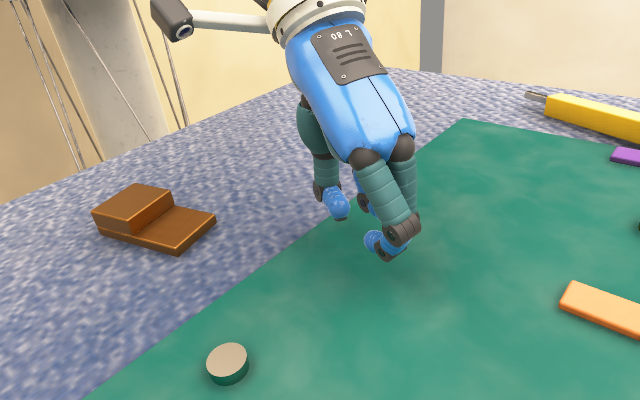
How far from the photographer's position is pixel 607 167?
37.7 cm

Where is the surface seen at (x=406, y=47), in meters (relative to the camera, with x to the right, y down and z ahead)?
(0.449, -0.791, 2.268)

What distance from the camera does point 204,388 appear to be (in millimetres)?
232

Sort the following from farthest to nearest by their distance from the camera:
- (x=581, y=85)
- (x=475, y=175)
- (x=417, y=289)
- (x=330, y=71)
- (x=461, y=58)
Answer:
(x=461, y=58), (x=581, y=85), (x=475, y=175), (x=417, y=289), (x=330, y=71)

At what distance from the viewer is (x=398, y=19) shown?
7.036ft

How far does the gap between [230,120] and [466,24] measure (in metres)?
2.32

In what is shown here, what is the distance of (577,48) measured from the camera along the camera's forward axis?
2184mm

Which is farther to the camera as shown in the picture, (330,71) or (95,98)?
(95,98)

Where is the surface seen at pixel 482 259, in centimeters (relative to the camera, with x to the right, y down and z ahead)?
(11.0, 4.0, 29.5)

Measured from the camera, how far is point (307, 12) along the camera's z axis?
255mm

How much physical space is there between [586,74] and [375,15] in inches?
44.57

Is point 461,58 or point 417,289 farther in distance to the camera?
point 461,58

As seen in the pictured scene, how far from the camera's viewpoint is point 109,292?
31.2 centimetres

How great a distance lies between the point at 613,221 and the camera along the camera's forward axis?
0.32 m

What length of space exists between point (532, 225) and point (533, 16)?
7.717 feet

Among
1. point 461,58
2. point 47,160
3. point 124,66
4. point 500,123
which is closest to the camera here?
point 500,123

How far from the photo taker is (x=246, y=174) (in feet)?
1.46

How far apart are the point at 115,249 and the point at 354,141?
0.768 ft

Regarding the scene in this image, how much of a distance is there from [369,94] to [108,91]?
0.85 m

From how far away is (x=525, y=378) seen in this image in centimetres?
21.8

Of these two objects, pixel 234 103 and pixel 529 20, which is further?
pixel 529 20

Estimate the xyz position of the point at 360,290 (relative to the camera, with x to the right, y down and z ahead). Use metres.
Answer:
(0.026, 0.058, 0.282)

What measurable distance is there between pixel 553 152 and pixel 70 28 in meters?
0.88
